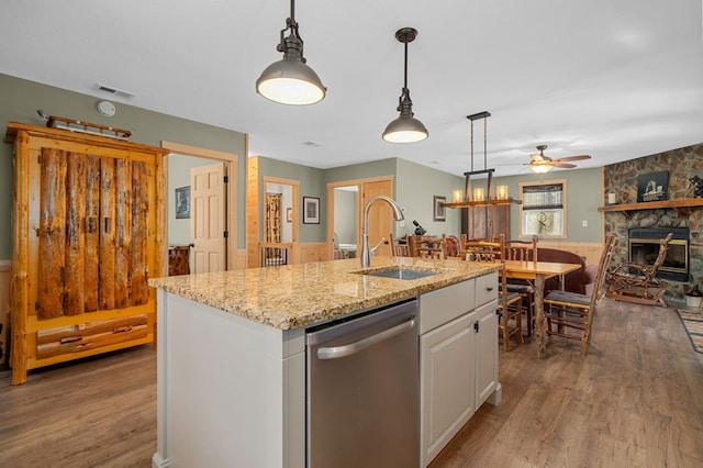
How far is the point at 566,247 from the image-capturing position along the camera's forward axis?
7.16 m

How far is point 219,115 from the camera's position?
12.6 ft

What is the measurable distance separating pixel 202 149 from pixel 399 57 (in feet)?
8.80

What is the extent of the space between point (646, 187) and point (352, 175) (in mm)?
5157

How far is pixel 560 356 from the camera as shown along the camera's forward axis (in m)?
3.08

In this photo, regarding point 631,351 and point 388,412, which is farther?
point 631,351

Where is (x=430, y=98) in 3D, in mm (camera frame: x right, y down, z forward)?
(779, -1345, 3350)

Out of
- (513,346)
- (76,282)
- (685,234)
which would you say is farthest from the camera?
(685,234)

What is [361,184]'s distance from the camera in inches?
256

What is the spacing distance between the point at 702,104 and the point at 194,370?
16.7 feet

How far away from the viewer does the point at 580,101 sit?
3.40m

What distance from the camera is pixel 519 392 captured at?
7.86ft

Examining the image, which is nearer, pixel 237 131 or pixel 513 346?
pixel 513 346

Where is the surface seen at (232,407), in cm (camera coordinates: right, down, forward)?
(-41, 59, 116)

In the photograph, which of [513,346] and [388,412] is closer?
[388,412]

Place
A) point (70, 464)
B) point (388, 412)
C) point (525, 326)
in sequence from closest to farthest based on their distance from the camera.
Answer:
point (388, 412), point (70, 464), point (525, 326)

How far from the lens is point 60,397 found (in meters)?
2.32

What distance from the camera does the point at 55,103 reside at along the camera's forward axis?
306cm

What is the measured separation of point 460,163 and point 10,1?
20.1 feet

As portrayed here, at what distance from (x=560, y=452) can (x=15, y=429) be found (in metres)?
3.04

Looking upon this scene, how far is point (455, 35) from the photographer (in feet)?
7.47

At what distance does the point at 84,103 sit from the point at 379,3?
298 cm

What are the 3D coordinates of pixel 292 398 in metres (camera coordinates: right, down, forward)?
(-0.17, 0.47, 0.97)
